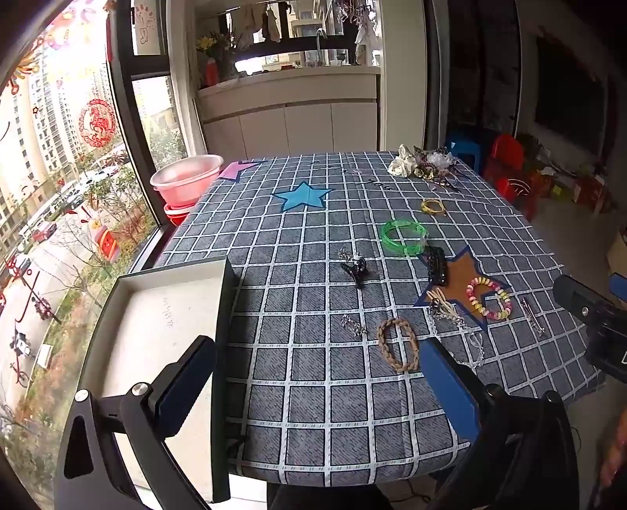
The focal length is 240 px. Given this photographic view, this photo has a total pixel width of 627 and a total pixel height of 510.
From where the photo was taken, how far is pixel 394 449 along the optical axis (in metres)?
0.162

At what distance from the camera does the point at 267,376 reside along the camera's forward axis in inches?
8.86

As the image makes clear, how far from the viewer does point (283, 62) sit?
142.2 cm

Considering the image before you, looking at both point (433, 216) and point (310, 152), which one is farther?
point (310, 152)

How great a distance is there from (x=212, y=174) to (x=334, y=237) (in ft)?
2.988

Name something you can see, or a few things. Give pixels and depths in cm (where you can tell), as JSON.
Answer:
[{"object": "checked tablecloth", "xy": [305, 377], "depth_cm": 22.3}, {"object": "colourful coil bracelet", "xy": [489, 298]}, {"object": "open white box", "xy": [156, 337], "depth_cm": 25.3}, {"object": "braided tan bracelet", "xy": [397, 344]}, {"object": "black hair clip", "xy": [437, 265], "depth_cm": 31.1}, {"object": "green bangle", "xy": [403, 236]}]

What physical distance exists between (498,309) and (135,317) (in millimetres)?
509

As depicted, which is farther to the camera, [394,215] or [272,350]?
[394,215]

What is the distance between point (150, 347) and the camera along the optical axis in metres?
0.243

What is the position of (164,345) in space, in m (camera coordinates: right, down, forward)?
(-0.188, 0.095, 0.246)

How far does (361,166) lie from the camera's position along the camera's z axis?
0.591 meters

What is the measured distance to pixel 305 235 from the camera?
388 millimetres

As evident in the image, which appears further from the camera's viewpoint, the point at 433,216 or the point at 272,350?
the point at 433,216

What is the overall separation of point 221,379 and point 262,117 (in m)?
1.517

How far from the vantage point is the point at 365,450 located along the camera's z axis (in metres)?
0.166

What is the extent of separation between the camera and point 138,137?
856 mm

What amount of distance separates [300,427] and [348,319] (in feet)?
0.427

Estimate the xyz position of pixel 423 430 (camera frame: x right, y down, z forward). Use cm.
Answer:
(9.8, 14.9, 17.0)
